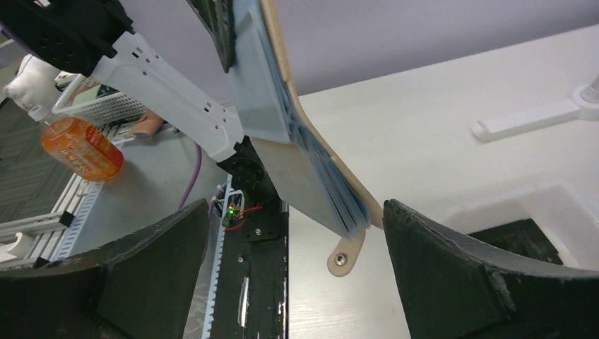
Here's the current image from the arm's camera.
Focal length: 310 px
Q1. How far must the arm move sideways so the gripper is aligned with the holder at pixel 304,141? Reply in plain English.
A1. From here, 0.4 centimetres to the right.

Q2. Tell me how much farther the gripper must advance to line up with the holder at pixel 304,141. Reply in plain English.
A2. 2.1 centimetres ahead.

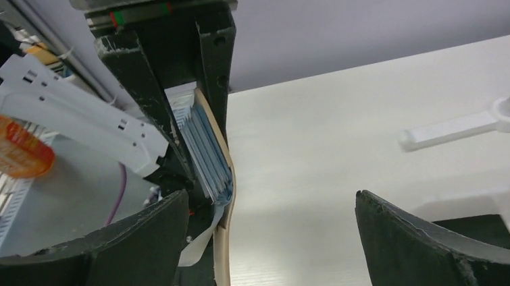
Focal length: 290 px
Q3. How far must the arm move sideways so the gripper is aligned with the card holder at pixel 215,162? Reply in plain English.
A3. From here, 3.8 centimetres to the left.

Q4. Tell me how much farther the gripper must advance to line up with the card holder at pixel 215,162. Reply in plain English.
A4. 4.3 centimetres ahead.

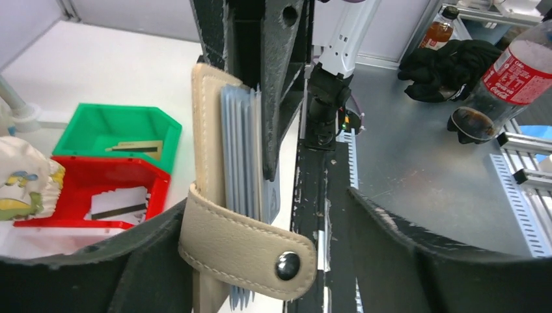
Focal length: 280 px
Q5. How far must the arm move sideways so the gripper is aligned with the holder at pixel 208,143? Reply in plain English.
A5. From here, 2.4 centimetres to the left.

